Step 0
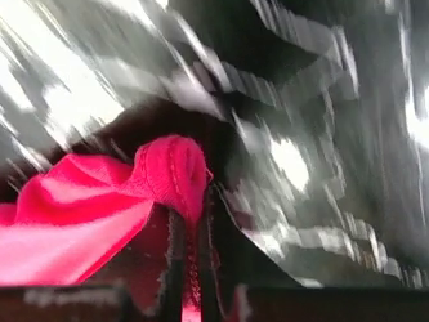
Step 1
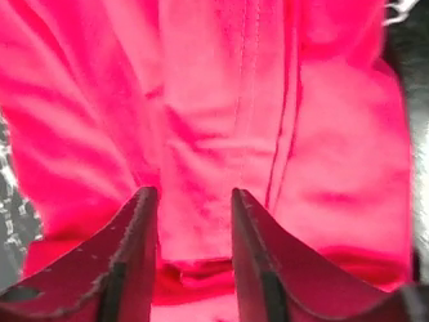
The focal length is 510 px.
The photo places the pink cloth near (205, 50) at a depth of 211 mm.
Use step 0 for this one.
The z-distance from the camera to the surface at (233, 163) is 141 mm.
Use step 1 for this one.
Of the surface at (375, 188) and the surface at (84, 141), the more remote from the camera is the surface at (84, 141).
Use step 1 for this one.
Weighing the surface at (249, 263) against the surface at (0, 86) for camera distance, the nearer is the surface at (249, 263).
